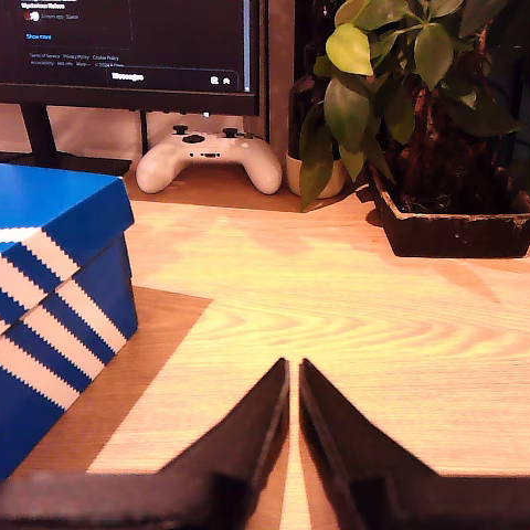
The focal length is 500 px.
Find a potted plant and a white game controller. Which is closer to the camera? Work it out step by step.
Potted plant: pixel (445, 133), depth ≈ 43.8 cm
White game controller: pixel (210, 160), depth ≈ 56.9 cm
Depths: 43.8 < 56.9
Answer: potted plant
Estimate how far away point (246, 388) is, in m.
0.31
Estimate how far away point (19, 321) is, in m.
0.23
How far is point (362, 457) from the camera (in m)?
0.08
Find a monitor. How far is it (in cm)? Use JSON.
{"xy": [93, 50], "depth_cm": 42.4}
